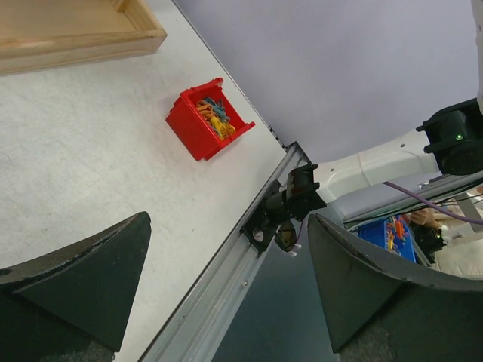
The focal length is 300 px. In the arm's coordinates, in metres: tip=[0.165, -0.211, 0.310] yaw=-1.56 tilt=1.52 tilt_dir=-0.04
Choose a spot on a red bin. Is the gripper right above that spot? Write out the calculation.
Red bin: at (195, 132)
Spot straight below the gripper: (60, 310)
Gap right in the picture ≈ 0.107 m
Gap up in the picture ≈ 0.313 m
Picture right, in the arm's axes = (cos(yaw), sin(yaw)) = (cos(-1.56), sin(-1.56)) = (0.011, -1.000)
Picture up, in the arm's axes = (-sin(yaw), cos(yaw)) = (1.000, 0.011)
Move = gap right * picture right + gap up * picture up = 0.107 * (0.011, -1.000) + 0.313 * (1.000, 0.011) = (0.314, -0.104) m
Goal = tip + move = (0.165, -0.211) + (0.314, -0.104) = (0.479, -0.315) m
Length of the move = sqrt(0.314^2 + (-0.104)^2) = 0.331 m
Lined up (within 0.02 m)? 0.331 >= 0.02, so no
